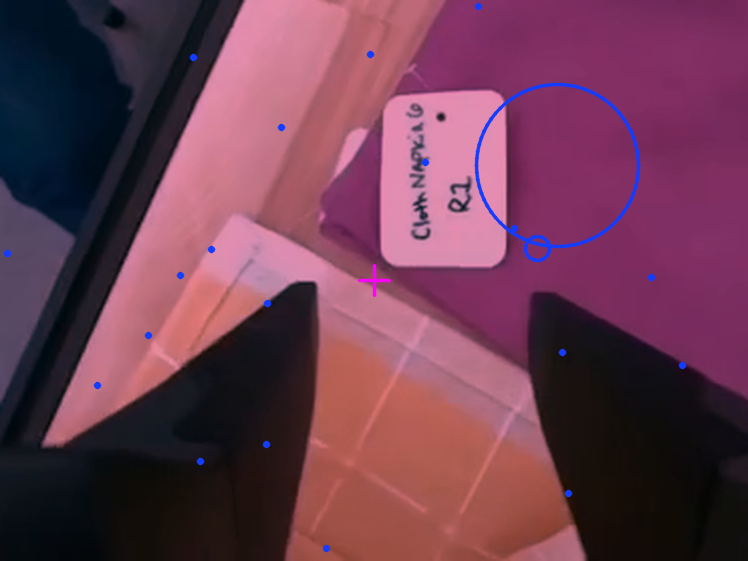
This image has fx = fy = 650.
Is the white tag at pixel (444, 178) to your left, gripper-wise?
No
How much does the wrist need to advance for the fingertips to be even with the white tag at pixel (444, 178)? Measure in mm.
80
